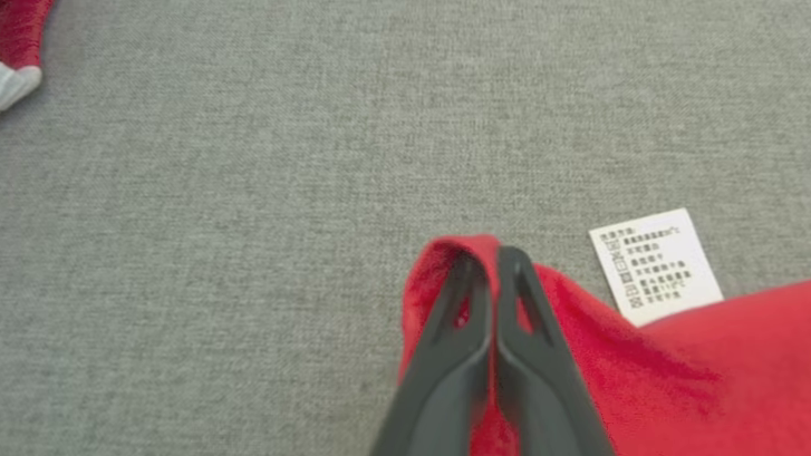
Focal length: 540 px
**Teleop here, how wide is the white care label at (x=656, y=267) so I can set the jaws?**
Approx. 2.5 cm.

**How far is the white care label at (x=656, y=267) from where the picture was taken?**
Approx. 12.9 cm.

